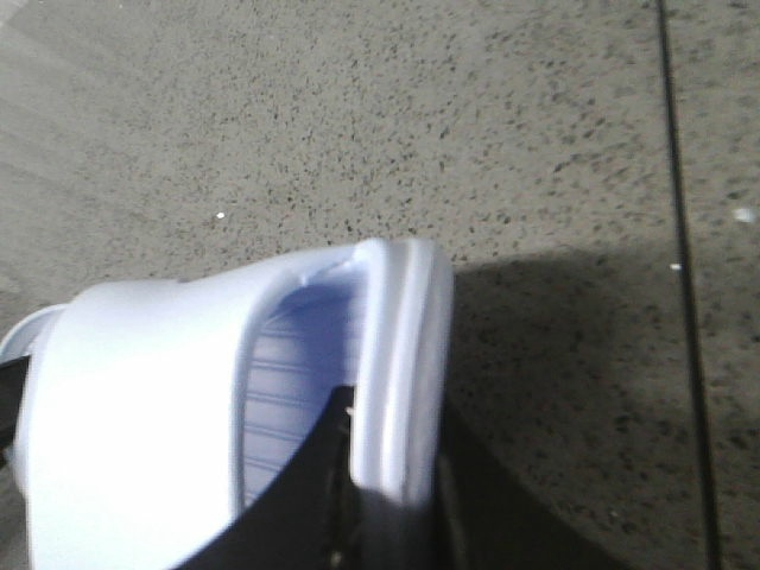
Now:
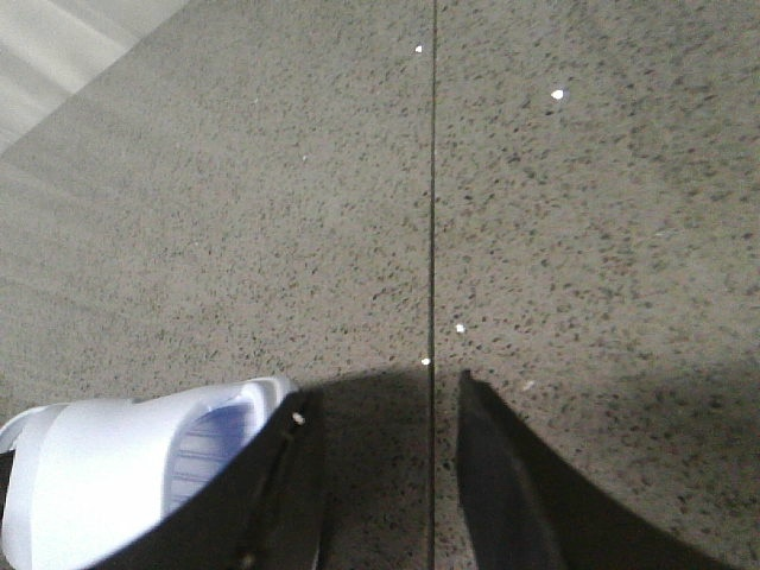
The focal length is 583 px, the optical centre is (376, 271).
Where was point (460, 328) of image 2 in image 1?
[744, 214]
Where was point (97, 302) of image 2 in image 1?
[125, 182]
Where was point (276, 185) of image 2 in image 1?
[374, 19]
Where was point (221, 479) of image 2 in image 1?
on the gripper
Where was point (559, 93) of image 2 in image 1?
out of view
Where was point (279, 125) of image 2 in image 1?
out of view
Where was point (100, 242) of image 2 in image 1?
[126, 111]
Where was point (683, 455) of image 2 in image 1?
out of view
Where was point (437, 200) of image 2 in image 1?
[672, 13]
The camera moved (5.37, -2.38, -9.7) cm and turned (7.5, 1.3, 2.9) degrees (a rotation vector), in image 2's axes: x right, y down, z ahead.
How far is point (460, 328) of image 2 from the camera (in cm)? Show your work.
In image 1: (744, 214)
Lens distortion: small
With the camera's turn undone = (744, 214) rotated by (-7.5, -1.3, -2.9) degrees = (722, 273)
Disparity in x = 722 - 460 = 262 px
Pixels from centre = 722 - 376 = 346 px
Depth = (focal length × move right - pixels from centre × move ahead) / disparity = (583 × 5.37 - 346 × (-9.7)) / 262 = (3130.71 - (-3356.2)) / 262 = 6486.91 / 262 = 24.8 cm
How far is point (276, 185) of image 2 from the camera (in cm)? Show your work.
In image 1: (374, 19)
Lens distortion: small
With the camera's turn undone = (374, 19) rotated by (-7.5, -1.3, -2.9) degrees = (351, 106)
Disparity in y = 106 - 185 = -79 px
Pixels from centre = 106 - 271 = -165 px
Depth = (focal length × move down - pixels from centre × move ahead) / disparity = (583 × (-2.38) - (-165) × (-9.7)) / (-79) = (-1387.54 - 1600.5) / (-79) = -2988.04 / (-79) = 37.8 cm
